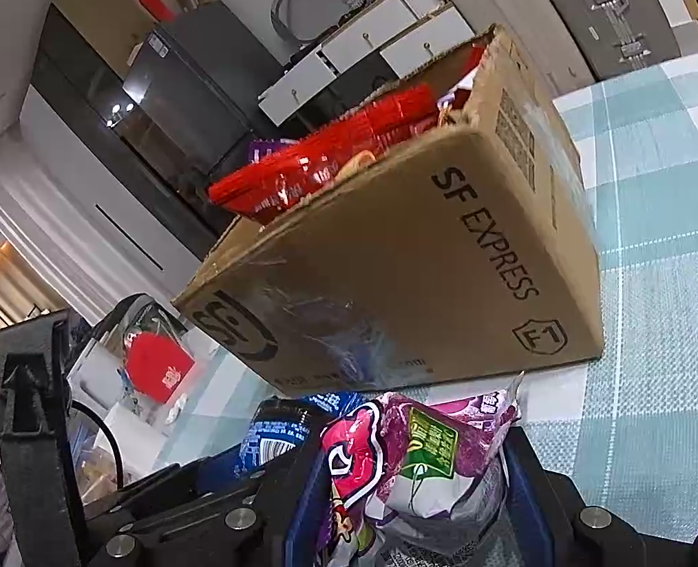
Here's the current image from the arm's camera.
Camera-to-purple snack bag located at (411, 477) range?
87 mm.
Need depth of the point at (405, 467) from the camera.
Around 90 mm.
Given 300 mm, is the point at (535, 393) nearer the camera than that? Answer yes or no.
Yes.
